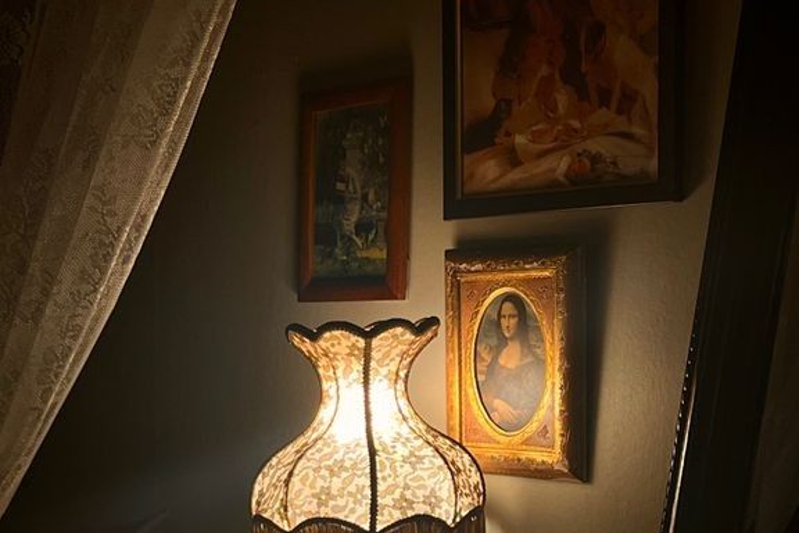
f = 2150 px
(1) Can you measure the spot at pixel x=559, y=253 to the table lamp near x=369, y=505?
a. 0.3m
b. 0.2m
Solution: a. 0.3m
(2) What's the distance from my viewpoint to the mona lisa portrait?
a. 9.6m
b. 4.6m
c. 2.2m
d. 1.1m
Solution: c. 2.2m
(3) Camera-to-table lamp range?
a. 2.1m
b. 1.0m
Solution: a. 2.1m
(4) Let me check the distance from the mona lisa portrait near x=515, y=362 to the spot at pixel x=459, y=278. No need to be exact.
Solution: 0.1m
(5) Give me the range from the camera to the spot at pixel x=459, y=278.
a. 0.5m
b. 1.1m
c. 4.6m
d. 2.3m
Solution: d. 2.3m
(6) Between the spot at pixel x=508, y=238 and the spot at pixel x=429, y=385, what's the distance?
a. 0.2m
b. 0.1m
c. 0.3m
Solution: a. 0.2m
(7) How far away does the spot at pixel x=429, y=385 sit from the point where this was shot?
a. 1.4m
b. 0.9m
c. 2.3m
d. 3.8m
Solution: c. 2.3m
